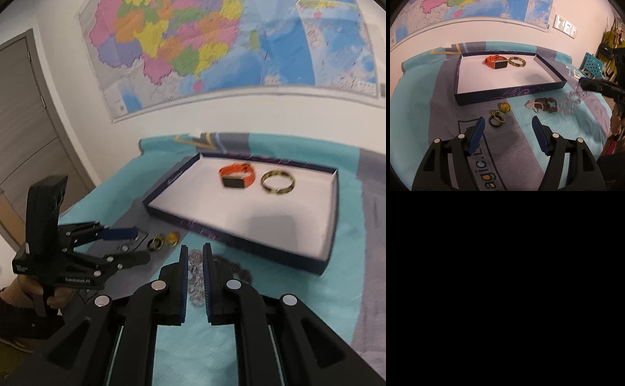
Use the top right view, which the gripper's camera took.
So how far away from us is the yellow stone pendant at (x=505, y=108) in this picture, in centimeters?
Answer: 16.4 centimeters
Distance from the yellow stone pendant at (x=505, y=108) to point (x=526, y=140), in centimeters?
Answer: 6.9 centimeters
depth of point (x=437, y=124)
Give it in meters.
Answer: 0.117 meters
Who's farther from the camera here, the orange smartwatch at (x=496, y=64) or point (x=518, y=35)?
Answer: Point (x=518, y=35)
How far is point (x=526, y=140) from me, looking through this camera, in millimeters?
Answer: 134 millimeters
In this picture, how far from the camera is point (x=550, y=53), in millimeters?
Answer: 450 millimeters
